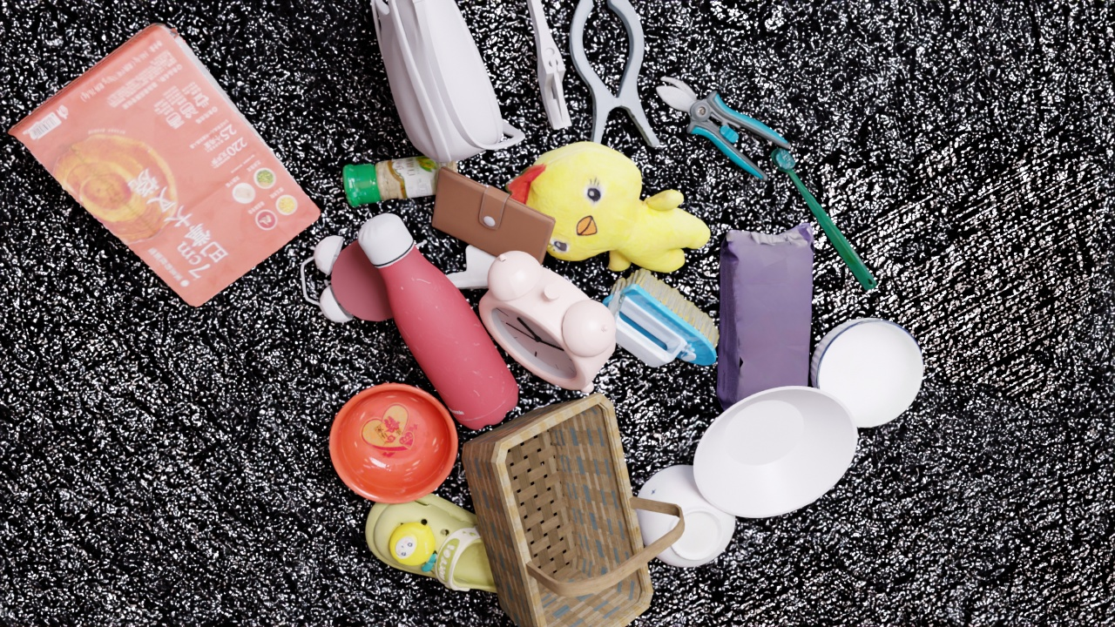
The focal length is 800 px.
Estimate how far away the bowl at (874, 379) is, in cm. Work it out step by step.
Opposite edges: (809, 371), (923, 371)
Physical span across the view ≈ 12.4 cm
Apparent span = 923 - 809 = 114 px
Distance = focal length × physical span / apparent span = 800 × 12.4 / 114 = 87.0 cm
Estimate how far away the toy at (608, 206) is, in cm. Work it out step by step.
Opposite edges: (531, 165), (682, 266)
Physical span across the view ≈ 18.0 cm
Apparent span = √((682 - 531)² + (266 - 165)²) = 182 px
Distance = focal length × physical span / apparent span = 800 × 18.0 / 182 = 79.1 cm
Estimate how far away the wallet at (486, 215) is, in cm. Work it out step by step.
Opposite edges: (434, 195), (547, 246)
Physical span across the view ≈ 12.1 cm
Apparent span = √((547 - 434)² + (246 - 195)²) = 124 px
Distance = focal length × physical span / apparent span = 800 × 12.1 / 124 = 78.1 cm
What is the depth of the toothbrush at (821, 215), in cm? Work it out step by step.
Opposite edges: (776, 148), (870, 289)
Physical span across the view ≈ 18.2 cm
Apparent span = √((870 - 776)² + (289 - 148)²) = 169 px
Distance = focal length × physical span / apparent span = 800 × 18.2 / 169 = 86.2 cm
